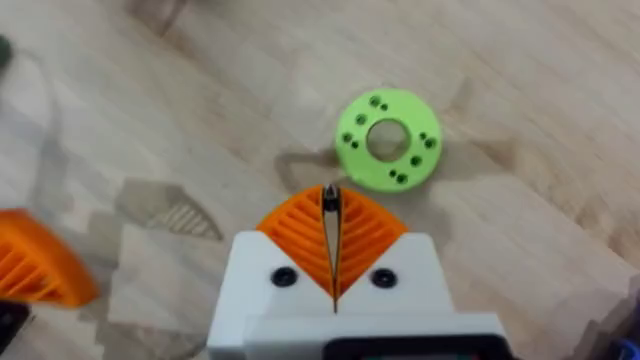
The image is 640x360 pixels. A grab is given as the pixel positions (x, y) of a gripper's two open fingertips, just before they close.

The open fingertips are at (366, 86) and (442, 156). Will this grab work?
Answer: Yes

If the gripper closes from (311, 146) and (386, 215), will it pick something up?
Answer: No

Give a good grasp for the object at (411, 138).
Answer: [[387, 143], [410, 197]]

